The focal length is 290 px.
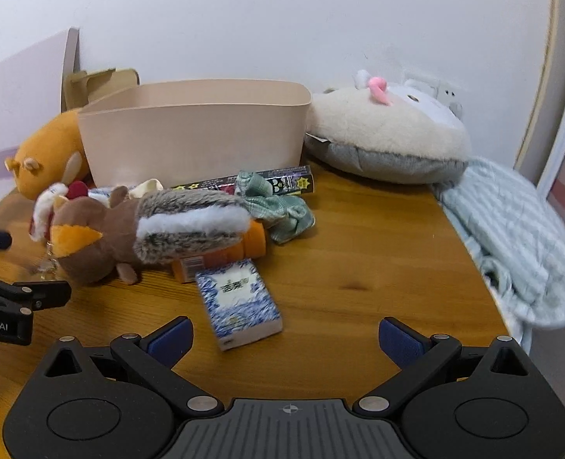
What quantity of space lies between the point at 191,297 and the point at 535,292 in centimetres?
45.7

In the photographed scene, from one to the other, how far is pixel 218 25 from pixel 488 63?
26.64 inches

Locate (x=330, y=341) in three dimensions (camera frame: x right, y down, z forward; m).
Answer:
(0.036, 0.084, 0.202)

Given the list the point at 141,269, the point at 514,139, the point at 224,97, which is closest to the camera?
the point at 141,269

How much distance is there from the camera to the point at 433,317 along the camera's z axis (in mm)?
222

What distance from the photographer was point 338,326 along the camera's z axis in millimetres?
213

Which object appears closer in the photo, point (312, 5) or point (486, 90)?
point (312, 5)

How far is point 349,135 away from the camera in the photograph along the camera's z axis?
0.37m

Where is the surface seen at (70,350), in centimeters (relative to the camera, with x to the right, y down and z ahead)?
(-6.7, 3.6, 6.5)

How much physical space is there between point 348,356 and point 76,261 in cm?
23.3

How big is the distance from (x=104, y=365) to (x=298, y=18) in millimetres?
673

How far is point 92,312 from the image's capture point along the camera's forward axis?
0.641 feet

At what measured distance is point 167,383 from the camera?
0.197 feet

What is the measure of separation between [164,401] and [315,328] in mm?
172

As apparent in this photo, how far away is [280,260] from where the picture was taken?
26.9 centimetres

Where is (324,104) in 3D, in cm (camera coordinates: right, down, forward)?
(6.1, -18.9, 39.9)

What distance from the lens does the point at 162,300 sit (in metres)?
0.22

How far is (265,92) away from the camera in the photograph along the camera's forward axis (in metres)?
0.45

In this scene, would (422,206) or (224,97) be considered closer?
(422,206)

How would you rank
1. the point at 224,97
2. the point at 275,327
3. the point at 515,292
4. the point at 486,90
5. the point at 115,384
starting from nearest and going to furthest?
the point at 115,384 < the point at 275,327 < the point at 515,292 < the point at 224,97 < the point at 486,90

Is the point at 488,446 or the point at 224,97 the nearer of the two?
the point at 488,446

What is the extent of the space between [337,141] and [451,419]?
1.245 ft

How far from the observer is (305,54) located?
55.4 centimetres
